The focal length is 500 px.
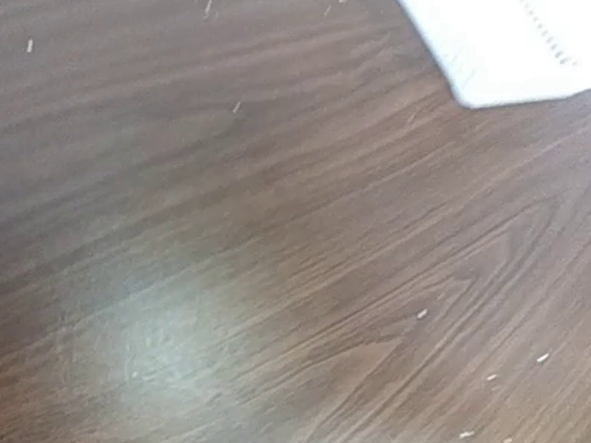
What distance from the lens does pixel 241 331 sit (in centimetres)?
28.5

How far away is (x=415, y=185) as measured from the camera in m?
0.377

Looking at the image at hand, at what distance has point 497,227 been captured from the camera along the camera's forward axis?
0.396 m

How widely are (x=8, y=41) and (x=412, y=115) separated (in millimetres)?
320

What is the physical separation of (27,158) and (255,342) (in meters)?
0.178

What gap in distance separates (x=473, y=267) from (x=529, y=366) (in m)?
0.091

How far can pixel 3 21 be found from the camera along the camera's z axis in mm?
303

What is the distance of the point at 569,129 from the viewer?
0.500m

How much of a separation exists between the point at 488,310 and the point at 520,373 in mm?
56

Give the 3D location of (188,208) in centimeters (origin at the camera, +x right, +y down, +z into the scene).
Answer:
(-6.5, -0.8, 30.2)

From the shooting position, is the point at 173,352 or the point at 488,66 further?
the point at 488,66

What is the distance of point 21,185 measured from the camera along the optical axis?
10.53 inches

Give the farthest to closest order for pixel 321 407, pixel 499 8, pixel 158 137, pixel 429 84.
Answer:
pixel 499 8 > pixel 429 84 > pixel 158 137 > pixel 321 407

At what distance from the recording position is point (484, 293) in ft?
1.196

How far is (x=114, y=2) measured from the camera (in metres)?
0.343

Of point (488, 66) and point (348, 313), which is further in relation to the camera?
point (488, 66)

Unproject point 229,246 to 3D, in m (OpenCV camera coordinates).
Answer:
(-0.040, 0.015, 0.303)

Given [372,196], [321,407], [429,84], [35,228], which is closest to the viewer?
[35,228]

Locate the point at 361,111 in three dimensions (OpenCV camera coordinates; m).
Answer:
(0.053, -0.086, 0.386)

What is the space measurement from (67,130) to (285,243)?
0.515ft

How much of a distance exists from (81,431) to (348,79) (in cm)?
31.9

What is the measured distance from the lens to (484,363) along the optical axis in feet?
1.116
